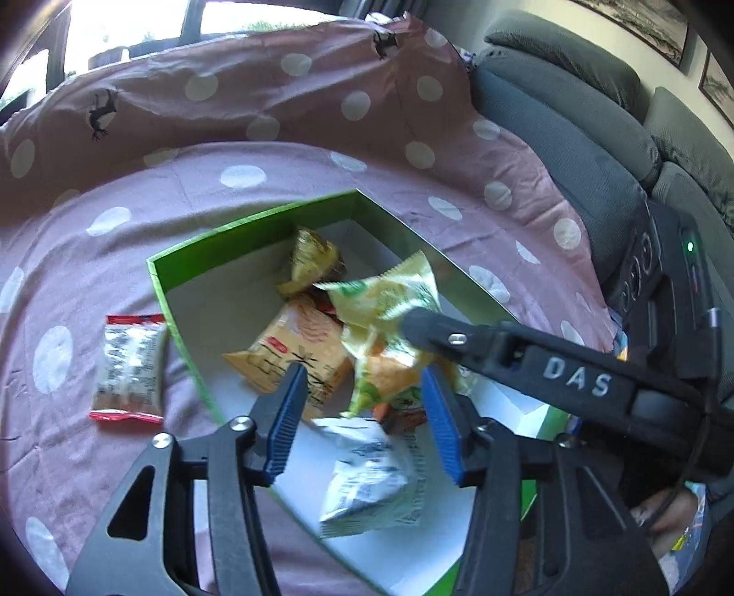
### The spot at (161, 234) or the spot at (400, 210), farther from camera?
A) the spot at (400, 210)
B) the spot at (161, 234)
A) the spot at (400, 210)

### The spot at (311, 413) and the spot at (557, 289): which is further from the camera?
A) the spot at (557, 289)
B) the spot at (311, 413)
A) the spot at (557, 289)

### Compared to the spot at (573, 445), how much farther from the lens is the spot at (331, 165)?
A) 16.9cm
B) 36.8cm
B) 36.8cm

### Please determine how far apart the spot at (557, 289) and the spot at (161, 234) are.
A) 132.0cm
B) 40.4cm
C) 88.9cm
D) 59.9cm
D) 59.9cm

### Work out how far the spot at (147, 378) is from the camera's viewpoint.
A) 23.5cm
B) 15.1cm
B) 15.1cm

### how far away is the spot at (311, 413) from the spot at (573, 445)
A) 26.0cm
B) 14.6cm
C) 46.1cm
B) 14.6cm

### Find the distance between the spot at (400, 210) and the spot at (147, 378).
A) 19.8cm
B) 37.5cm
B) 37.5cm

